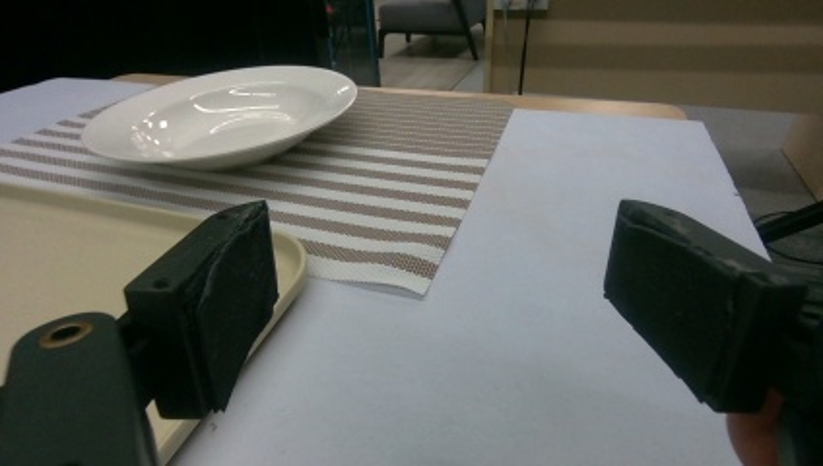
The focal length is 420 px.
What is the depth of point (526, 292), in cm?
20.1
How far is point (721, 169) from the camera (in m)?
0.283
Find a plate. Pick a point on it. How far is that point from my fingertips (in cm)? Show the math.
Where the fingertips would meet: at (444, 265), depth ≈ 11.2 cm
Plate: at (222, 111), depth ≈ 40.3 cm
Ahead = object depth - fingertip depth = 40.3 - 11.2 = 29.1 cm
Right of the fingertips ≈ -18.9 cm
Down from the fingertips ≈ -12.6 cm
Distance = sqrt(ahead^2 + right^2 + down^2) = sqrt(29.1^2 + (-18.9)^2 + (-12.6)^2) = 36.9 cm
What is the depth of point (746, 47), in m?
1.184
